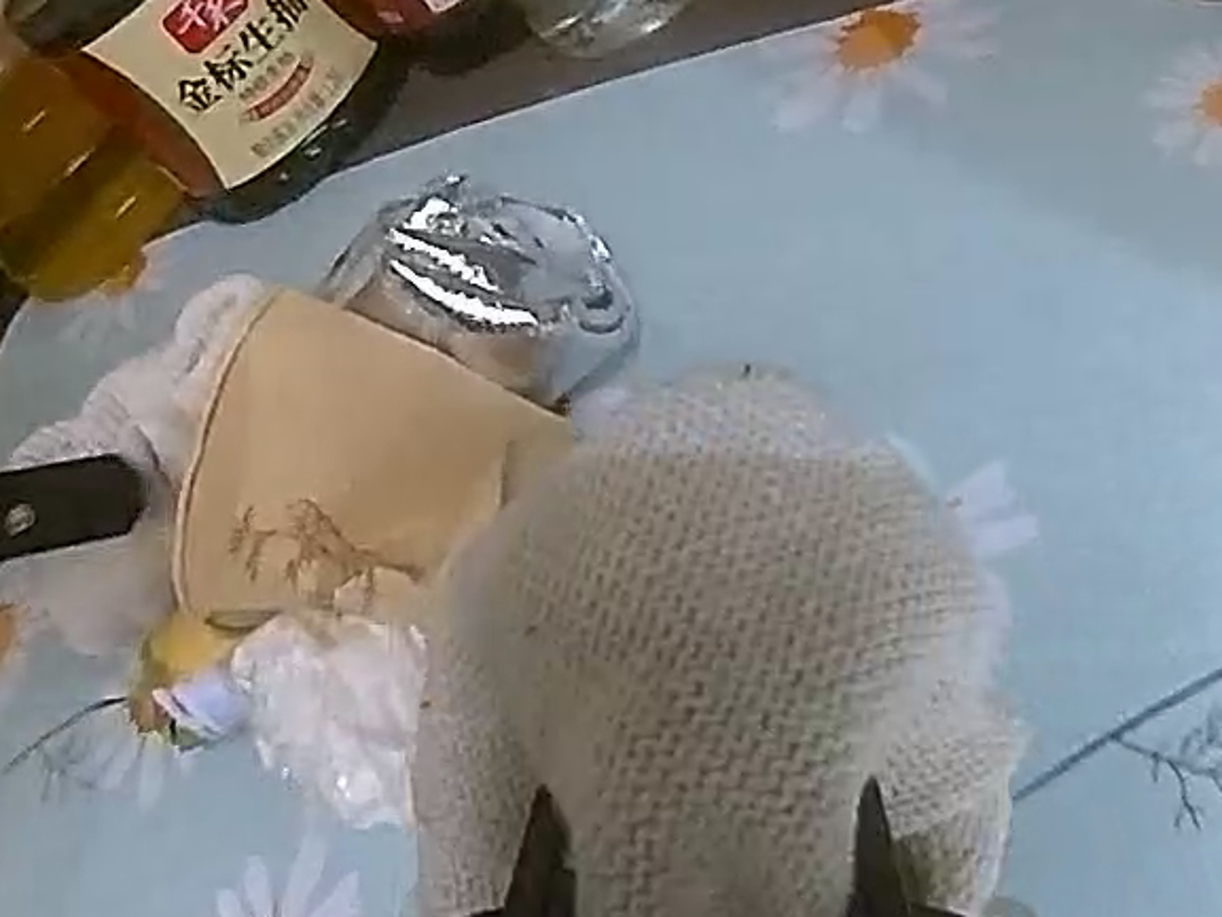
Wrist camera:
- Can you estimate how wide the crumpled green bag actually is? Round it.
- I'd need a view that shows the crumpled green bag, and this one doesn't.
